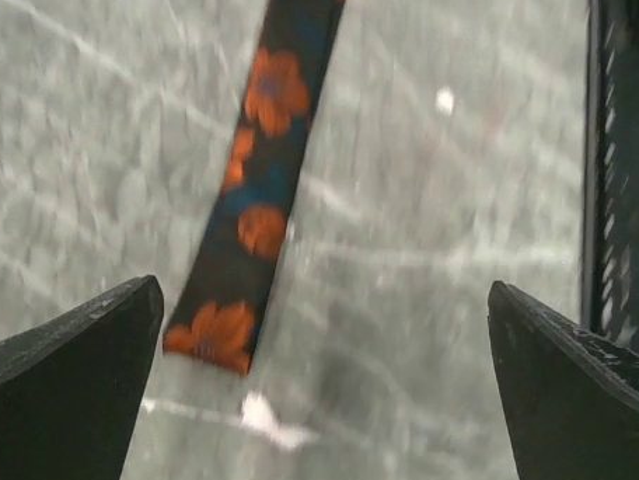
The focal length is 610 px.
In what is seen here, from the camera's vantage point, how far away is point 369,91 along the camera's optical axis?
0.304m

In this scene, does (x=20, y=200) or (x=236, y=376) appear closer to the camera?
(x=236, y=376)

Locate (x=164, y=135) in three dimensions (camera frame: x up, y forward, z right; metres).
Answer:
(0.050, 0.290, -0.073)

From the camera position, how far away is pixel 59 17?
316mm

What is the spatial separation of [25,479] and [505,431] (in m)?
0.197

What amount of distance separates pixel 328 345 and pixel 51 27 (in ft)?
0.713

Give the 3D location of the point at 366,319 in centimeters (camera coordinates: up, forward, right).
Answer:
(-3.4, 25.9, 2.0)

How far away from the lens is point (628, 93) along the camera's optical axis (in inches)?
12.12

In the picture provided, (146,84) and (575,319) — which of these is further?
(146,84)

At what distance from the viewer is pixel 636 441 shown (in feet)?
0.235

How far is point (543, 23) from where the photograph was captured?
12.85 inches

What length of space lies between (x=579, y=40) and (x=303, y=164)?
6.77 inches

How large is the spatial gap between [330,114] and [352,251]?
0.240 ft

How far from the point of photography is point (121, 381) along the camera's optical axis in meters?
0.126

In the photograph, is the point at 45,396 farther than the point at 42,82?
No

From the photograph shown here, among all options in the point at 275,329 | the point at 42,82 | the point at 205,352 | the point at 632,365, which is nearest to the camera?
the point at 632,365

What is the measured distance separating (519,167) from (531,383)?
19.7cm

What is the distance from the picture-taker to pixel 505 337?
0.130m

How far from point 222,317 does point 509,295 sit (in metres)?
0.134

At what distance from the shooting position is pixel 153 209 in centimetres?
27.5

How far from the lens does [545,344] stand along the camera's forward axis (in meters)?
0.104

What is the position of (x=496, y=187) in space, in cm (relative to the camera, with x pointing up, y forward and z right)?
(2.5, 28.6, 8.5)

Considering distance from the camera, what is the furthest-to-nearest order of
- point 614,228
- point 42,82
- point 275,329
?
point 42,82, point 614,228, point 275,329
